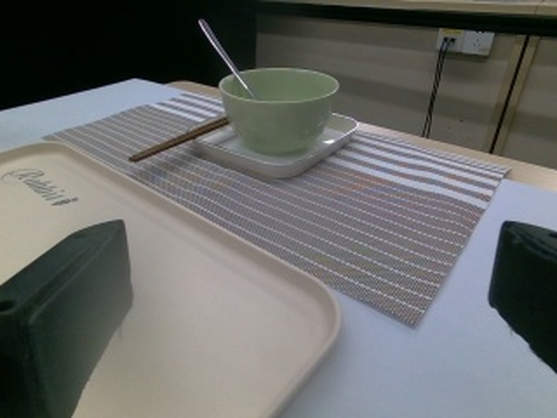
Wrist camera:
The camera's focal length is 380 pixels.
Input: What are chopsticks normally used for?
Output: They are used for picking up and eating food.
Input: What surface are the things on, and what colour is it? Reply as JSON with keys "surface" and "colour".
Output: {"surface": "table", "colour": "white"}
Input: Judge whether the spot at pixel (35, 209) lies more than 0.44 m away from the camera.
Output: no
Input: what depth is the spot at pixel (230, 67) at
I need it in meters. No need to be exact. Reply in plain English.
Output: The spot at pixel (230, 67) sits 0.42 m from the camera.
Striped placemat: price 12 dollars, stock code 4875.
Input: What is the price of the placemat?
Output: The placemat costs 12 dollars.
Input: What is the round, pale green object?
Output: A bowl
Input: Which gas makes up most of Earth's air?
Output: Nitrogen
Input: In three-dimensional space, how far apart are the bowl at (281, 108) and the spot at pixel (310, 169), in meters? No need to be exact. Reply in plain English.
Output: Straight-line distance, the bowl at (281, 108) to the spot at pixel (310, 169): 0.07 m.
